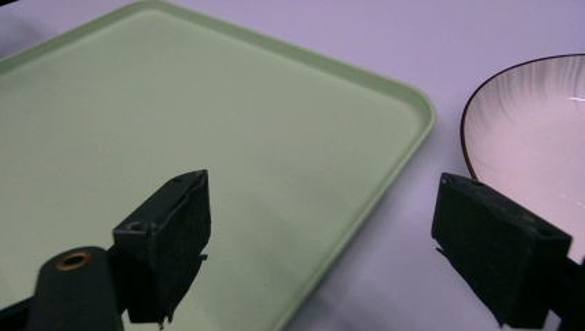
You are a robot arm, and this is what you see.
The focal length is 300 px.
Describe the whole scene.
A flat green tray with a raised rim takes up much of the left side, resting on a pale lavender surface. Part of a round, dark-rimmed dish is visible at the right edge. Two black gripper fingers reach in from the lower left and lower right.
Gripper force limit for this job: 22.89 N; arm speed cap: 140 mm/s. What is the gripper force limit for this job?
The gripper force limit is 22.89 N.
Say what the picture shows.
The picture shows a robot gripper's open black fingers above a pale purple surface holding a light green tray and a round dish.
how far away is the tray at pixel (207, 138) from the camera in this shot
Give it in cm.
21.6 cm
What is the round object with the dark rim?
It looks like a bowl or a deep plate with a pale inside and grey streaks near its edge.
